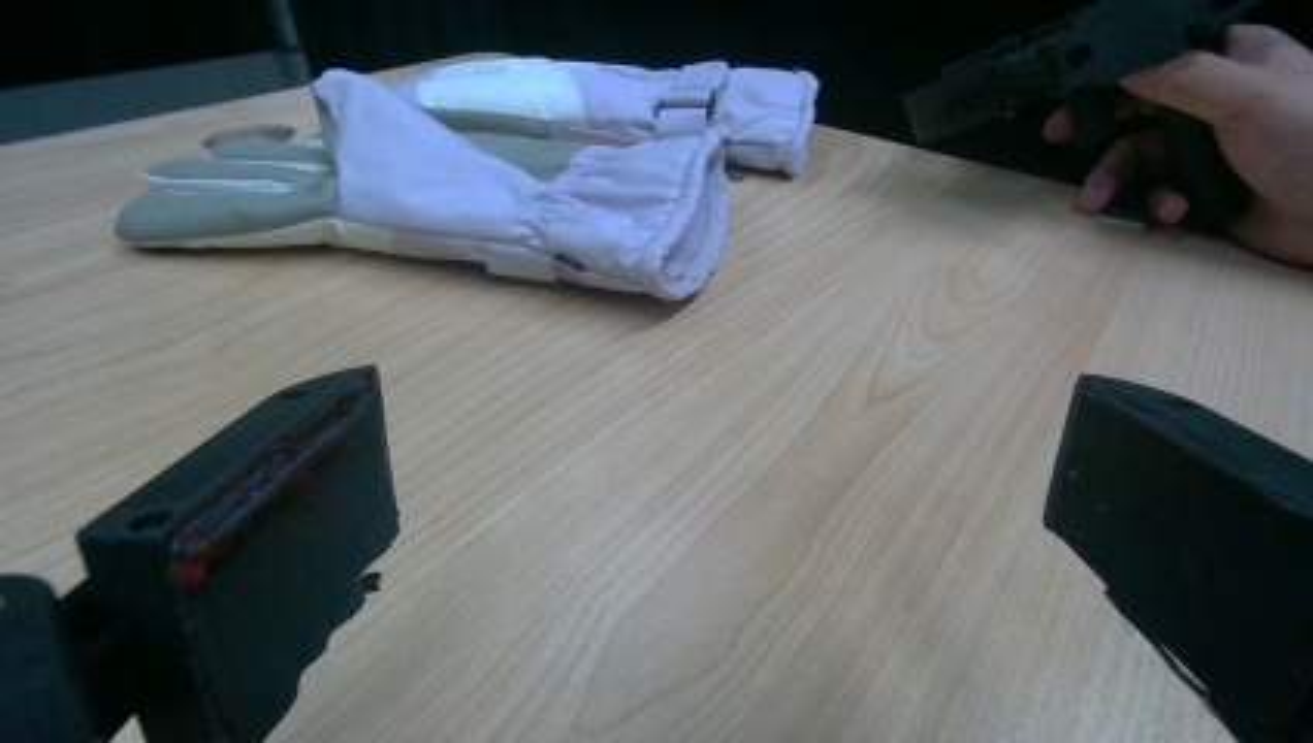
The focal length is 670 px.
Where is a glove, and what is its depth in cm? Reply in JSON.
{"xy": [531, 97], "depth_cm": 35.8}
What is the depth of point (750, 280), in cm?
27.0
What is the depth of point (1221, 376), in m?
0.22
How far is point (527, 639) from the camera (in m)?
0.14
